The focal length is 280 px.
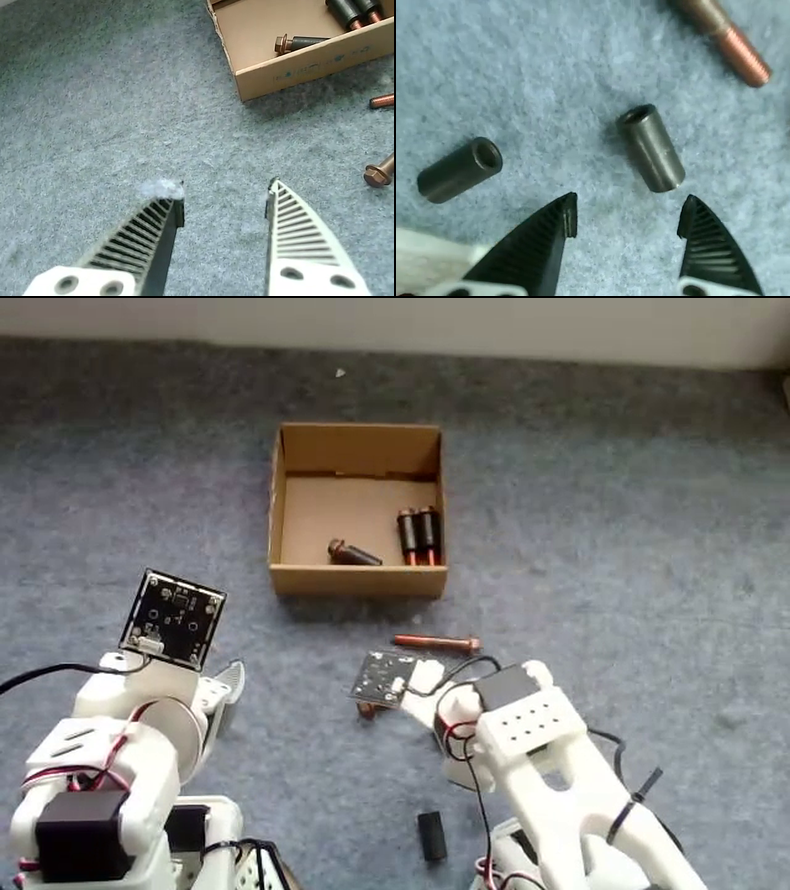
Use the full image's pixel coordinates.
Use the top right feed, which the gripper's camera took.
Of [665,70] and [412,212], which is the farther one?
[412,212]

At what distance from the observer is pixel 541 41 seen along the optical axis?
10.7 cm

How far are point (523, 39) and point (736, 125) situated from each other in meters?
0.094

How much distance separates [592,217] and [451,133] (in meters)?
0.077

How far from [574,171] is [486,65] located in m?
0.058

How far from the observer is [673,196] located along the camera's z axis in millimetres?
135

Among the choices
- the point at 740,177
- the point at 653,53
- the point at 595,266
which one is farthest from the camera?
the point at 595,266

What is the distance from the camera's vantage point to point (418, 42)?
109mm

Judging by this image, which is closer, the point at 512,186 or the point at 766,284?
the point at 512,186

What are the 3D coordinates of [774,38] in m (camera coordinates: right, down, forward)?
(0.065, -0.041, 0.104)

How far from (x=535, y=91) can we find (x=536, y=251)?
0.205 feet

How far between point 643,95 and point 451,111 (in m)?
0.083

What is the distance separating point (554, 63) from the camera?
11.1 cm

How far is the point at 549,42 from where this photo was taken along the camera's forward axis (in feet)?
0.352

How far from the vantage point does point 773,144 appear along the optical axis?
0.400 ft

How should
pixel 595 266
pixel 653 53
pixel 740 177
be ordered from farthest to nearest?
pixel 595 266
pixel 740 177
pixel 653 53

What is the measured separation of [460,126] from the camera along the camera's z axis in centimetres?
12.3

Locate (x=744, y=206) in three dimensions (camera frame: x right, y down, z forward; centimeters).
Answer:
(7.0, 2.8, 13.6)

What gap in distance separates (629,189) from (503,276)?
7.0 cm

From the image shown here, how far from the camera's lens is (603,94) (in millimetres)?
115

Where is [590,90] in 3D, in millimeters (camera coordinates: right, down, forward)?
(-4, -24, 115)

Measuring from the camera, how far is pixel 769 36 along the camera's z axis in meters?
0.104

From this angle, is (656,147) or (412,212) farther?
(412,212)
